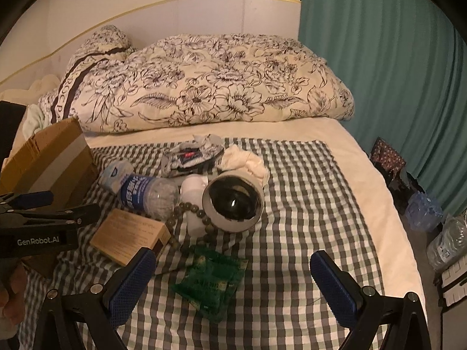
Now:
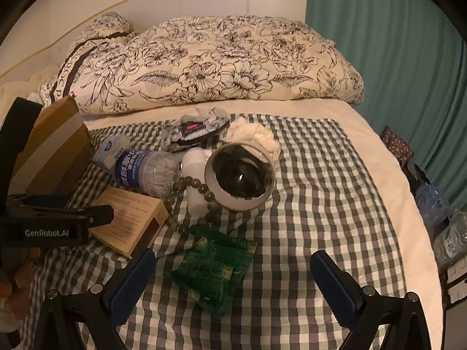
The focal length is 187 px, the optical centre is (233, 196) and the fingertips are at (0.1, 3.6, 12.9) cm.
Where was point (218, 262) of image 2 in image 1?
[215, 277]
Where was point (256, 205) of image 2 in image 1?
[247, 227]
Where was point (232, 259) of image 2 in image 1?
[227, 274]
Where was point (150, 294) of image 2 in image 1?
[156, 304]
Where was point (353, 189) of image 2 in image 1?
[336, 209]
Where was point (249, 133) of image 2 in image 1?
[241, 161]
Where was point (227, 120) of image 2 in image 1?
[221, 149]
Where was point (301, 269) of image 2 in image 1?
[286, 281]
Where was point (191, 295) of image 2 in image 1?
[193, 304]
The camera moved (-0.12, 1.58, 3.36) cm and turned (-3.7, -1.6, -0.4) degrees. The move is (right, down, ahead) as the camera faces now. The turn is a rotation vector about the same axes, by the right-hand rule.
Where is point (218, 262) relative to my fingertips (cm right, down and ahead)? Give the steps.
Same point in image 1: (215, 277)
Lens distortion: small
Without the rotation = (215, 277) rotated by (3.7, 1.6, 0.4) degrees = (220, 263)
Parallax in x = 220 - 218 = 2 px, too small to triangulate
Depth ≈ 17.3 cm
Right of the camera ≈ -1.5 cm
Down from the camera ≈ 6.4 cm
Offset = (right, down, depth) - fingertips = (-1.5, 6.4, 17.3) - (0.1, 3.6, 12.9) = (-1.6, 2.8, 4.4) cm
Is that point where the fingertips would close? no
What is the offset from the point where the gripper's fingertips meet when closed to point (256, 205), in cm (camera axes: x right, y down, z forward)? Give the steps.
Same point in image 1: (247, 227)
Lens distortion: small
Without the rotation = (247, 227) rotated by (3.7, 1.6, 0.4) degrees = (252, 215)
Parallax in y = 215 - 205 = 10 px
Pixels from centre = 215 - 196 = 19 px
Depth = (focal length * move down - pixels from centre * move ahead) / parallax = (187 * 1.58 - 19 * 3.36) / 10 = (295.46 - 63.84) / 10 = 231.62 / 10 = 23.2 cm
Right of the camera = (x - centre x) * depth / focal length = (256 - 233) * 23.2 / 187 = 2.9 cm
Down from the camera = (y - centre y) * depth / focal length = (205 - 196) * 23.2 / 187 = 1.1 cm
Offset = (right, down, depth) - fingertips = (2.9, 1.1, 23.2) - (0.1, 3.6, 12.9) = (2.8, -2.5, 10.3) cm
Is that point where the fingertips would close? no
